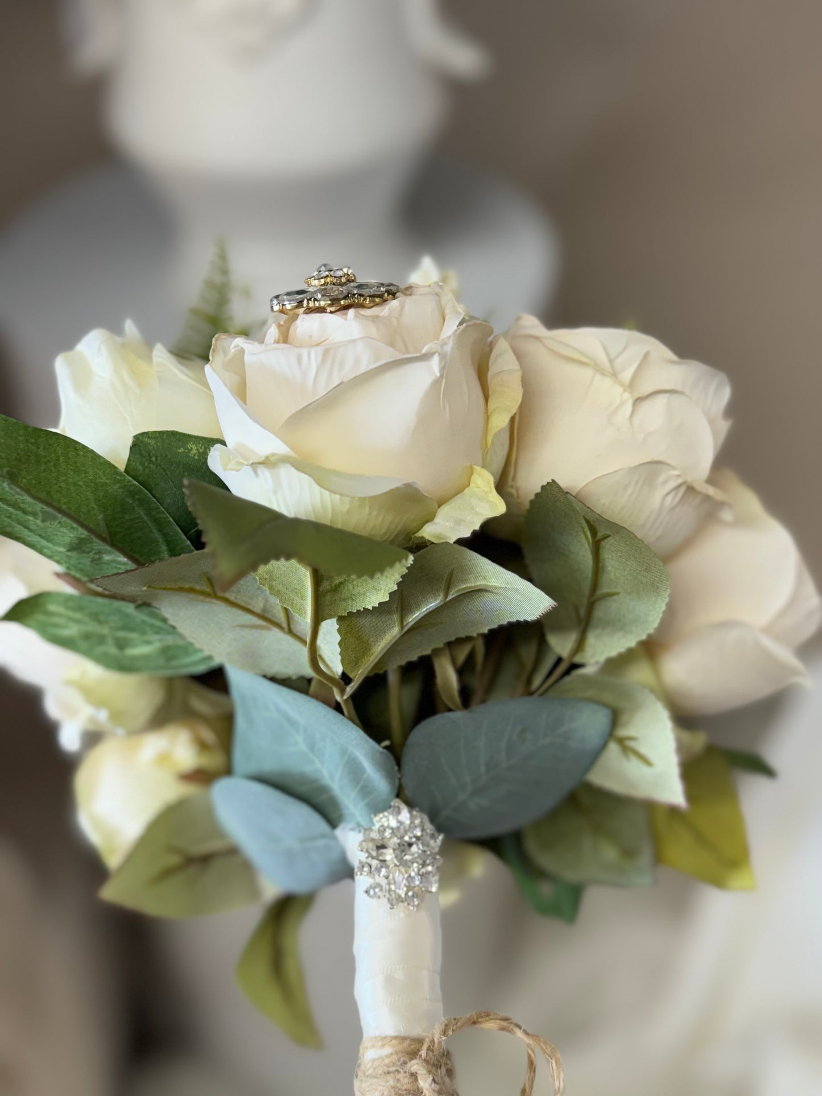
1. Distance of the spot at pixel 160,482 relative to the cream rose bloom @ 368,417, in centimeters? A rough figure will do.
7 centimeters.
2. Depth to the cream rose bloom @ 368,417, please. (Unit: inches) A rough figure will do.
15 inches.
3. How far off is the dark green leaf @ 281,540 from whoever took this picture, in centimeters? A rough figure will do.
35 centimeters.
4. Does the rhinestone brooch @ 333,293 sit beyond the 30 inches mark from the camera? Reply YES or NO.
NO.
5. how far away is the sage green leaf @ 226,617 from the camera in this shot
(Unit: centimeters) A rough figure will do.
43 centimeters.
